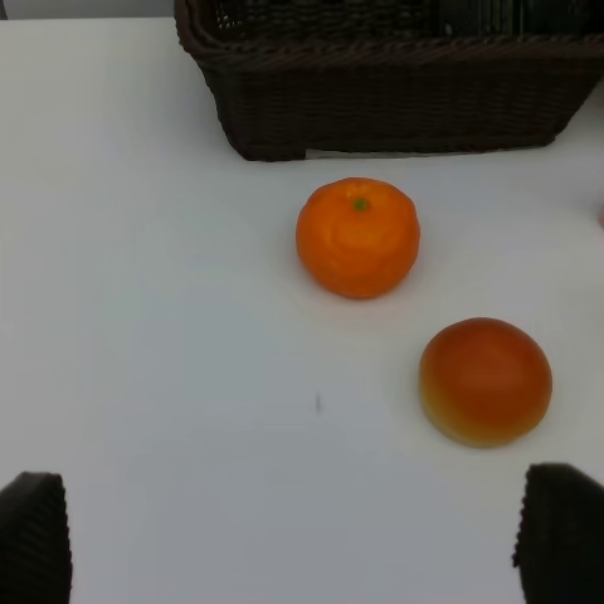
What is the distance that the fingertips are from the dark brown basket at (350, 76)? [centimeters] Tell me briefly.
Around 36.0 centimetres, I'd say.

